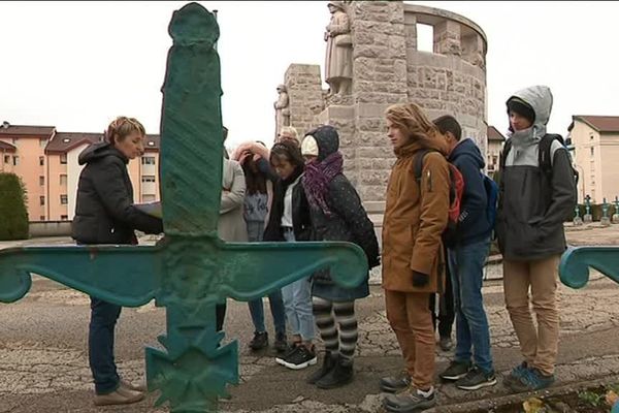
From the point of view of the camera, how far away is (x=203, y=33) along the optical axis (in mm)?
1609

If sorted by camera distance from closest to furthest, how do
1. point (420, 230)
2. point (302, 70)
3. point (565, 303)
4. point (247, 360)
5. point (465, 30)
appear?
point (420, 230) < point (247, 360) < point (565, 303) < point (465, 30) < point (302, 70)

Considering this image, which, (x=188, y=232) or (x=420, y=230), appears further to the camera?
(x=420, y=230)

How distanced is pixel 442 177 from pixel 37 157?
63.8 metres

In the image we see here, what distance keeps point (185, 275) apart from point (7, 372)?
332cm

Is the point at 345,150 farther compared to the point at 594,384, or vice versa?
the point at 345,150

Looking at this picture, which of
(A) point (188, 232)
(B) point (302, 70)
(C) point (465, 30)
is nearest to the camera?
(A) point (188, 232)

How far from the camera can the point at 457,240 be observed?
3.61m

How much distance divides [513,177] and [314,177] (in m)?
1.31

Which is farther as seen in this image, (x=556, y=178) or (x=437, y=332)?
(x=437, y=332)

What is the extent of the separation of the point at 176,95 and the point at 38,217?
64.7 m

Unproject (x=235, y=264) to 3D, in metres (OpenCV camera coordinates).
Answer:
(-0.23, 0.18, 1.65)

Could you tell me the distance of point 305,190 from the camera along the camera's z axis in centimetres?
384

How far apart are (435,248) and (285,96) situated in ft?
43.2

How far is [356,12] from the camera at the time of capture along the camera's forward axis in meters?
8.95

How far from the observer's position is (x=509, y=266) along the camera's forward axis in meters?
3.57

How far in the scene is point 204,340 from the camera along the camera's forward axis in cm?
165

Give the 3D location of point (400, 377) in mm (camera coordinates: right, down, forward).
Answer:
(617, 1154, 3600)

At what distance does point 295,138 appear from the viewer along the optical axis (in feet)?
14.9

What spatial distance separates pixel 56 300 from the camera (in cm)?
771

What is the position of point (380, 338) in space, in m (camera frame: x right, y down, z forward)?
(0.65, 1.21, 4.89)

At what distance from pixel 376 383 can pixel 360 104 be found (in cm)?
615

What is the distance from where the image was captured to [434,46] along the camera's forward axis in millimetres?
10711
